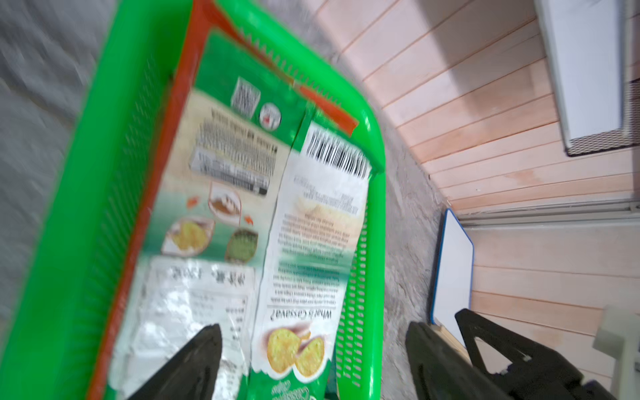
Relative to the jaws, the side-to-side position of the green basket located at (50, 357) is 128 mm left.
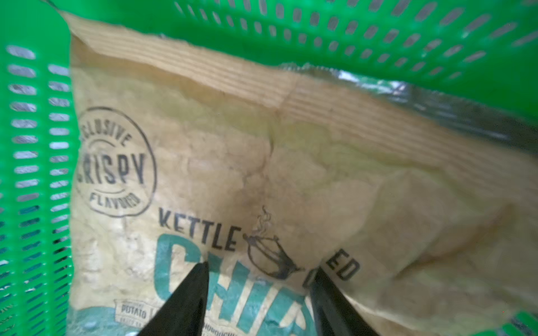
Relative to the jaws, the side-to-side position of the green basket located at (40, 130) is 101 mm left.
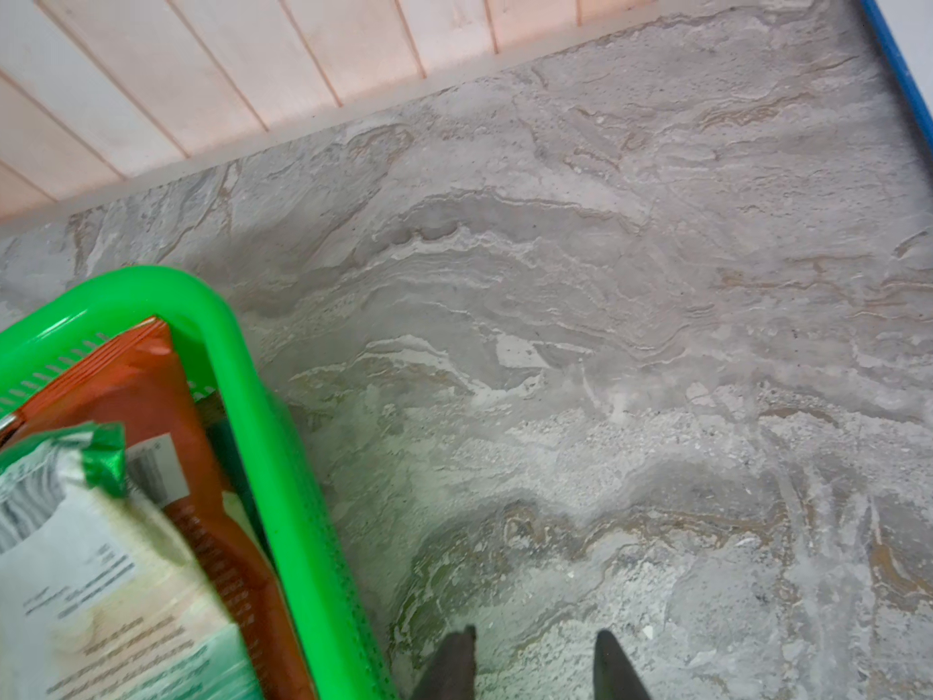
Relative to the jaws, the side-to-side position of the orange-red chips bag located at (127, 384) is 205 mm left.
